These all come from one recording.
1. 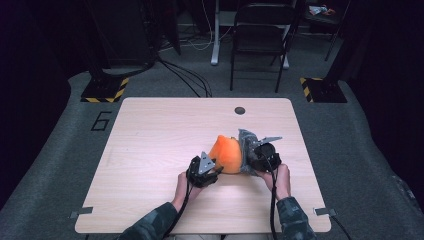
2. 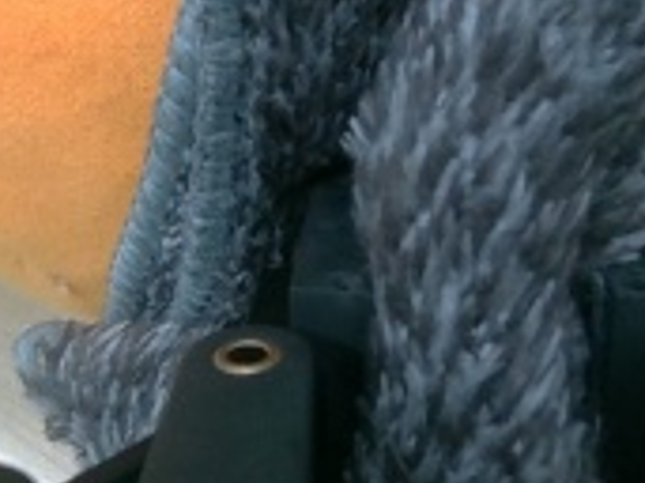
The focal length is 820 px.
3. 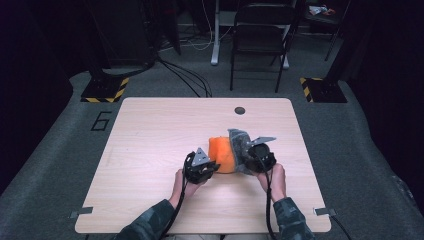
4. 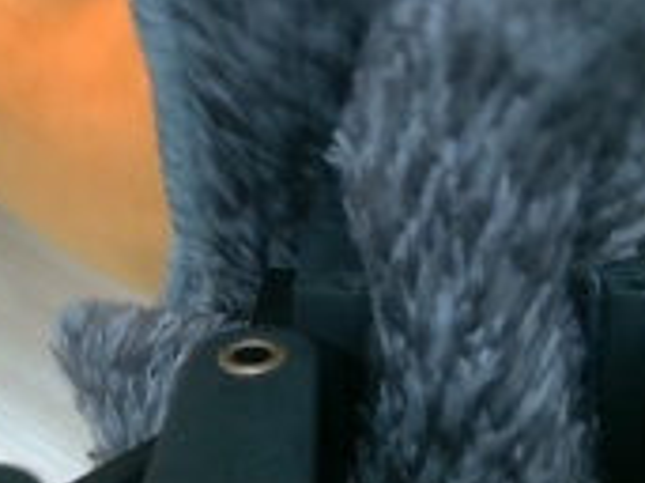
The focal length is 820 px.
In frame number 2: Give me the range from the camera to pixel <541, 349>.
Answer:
roughly 0.070 m
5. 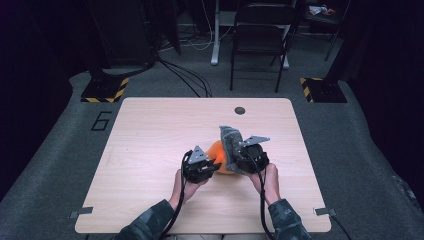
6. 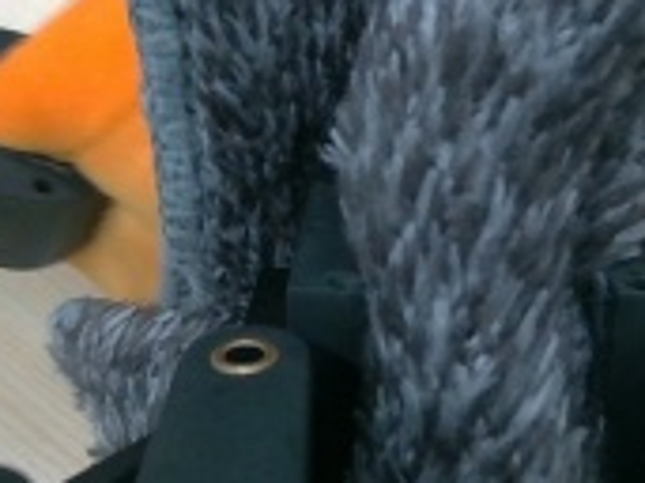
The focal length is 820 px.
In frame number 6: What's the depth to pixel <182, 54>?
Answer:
roughly 0.087 m
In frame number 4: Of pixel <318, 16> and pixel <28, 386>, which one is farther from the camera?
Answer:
pixel <28, 386>
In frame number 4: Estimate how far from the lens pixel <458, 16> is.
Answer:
roughly 0.067 m
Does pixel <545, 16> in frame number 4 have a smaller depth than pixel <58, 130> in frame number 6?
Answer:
yep
